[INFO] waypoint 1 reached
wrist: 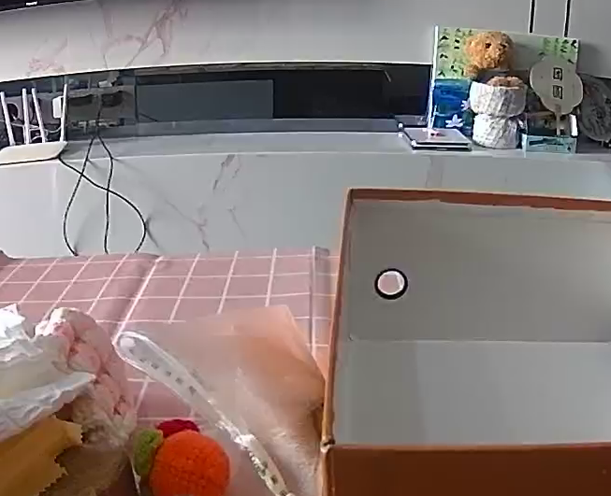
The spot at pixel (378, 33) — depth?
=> 1.78 metres
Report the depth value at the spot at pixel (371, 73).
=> 1.83 metres
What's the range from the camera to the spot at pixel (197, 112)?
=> 1.87 metres
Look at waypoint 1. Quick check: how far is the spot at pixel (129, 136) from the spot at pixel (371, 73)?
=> 0.66 metres
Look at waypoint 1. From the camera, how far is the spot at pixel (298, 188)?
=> 1.66 metres
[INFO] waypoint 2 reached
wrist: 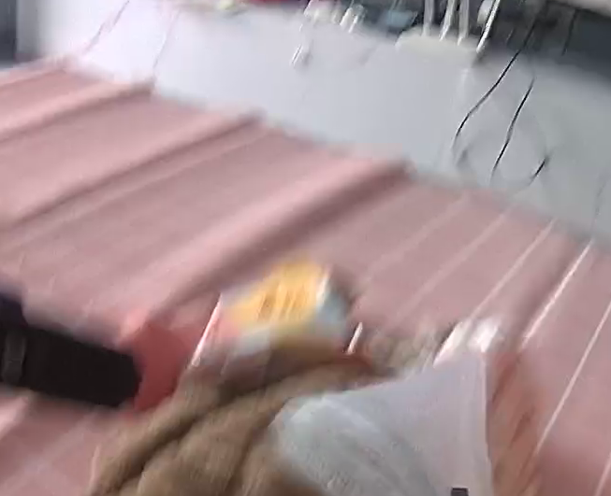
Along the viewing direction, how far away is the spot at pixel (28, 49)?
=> 2.41 metres
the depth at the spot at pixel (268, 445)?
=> 0.25 metres
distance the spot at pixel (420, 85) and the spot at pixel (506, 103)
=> 0.21 metres
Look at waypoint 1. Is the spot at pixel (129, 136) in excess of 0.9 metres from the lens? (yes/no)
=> yes
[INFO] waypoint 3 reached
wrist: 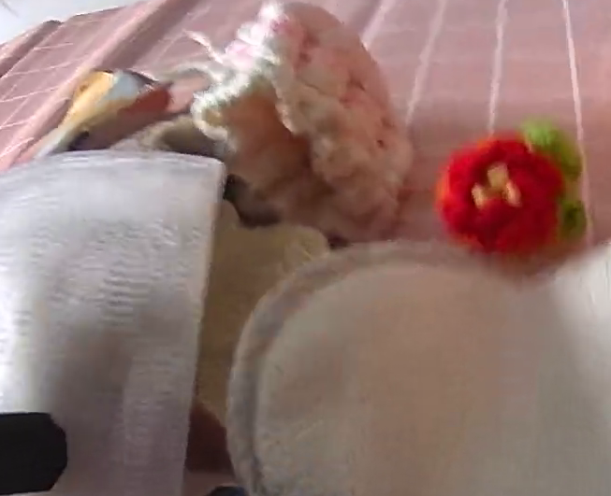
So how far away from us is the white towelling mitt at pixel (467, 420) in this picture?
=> 0.15 metres
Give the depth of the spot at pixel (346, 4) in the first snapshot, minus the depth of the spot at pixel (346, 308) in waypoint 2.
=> 1.41 metres
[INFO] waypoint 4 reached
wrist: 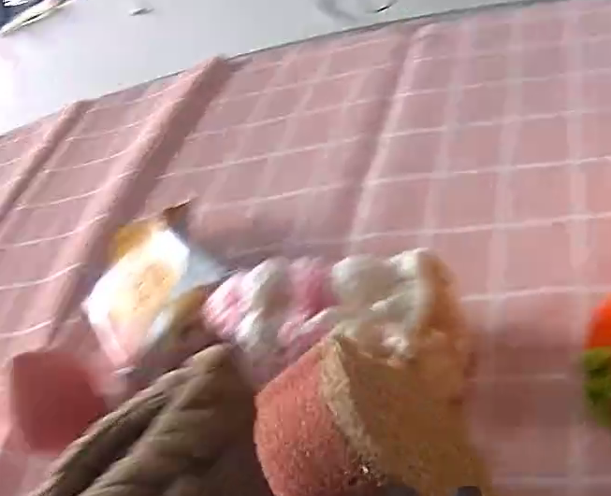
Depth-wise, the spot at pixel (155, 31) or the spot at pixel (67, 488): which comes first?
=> the spot at pixel (67, 488)
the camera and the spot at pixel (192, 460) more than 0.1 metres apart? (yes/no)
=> yes
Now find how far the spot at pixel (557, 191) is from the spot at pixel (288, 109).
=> 0.23 metres
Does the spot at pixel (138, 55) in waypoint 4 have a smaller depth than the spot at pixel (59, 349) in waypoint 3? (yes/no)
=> no
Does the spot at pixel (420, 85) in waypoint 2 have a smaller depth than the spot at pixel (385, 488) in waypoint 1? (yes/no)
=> no
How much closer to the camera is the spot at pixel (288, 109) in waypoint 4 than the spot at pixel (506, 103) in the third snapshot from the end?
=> 1.01 metres
